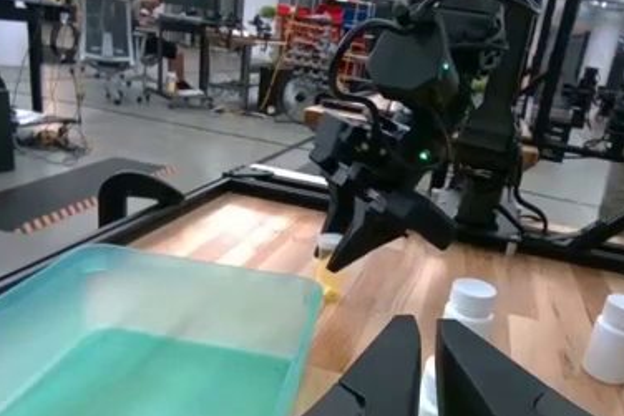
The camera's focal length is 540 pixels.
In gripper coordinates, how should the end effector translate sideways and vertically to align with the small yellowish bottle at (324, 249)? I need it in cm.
7 centimeters to the left, 12 centimeters down.
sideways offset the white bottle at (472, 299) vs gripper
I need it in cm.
5 centimeters to the right.
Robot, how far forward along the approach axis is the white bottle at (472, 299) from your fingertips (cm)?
25 centimeters.
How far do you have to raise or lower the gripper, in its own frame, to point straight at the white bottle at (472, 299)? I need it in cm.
10 centimeters down.
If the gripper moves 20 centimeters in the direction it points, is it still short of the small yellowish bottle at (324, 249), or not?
Yes.
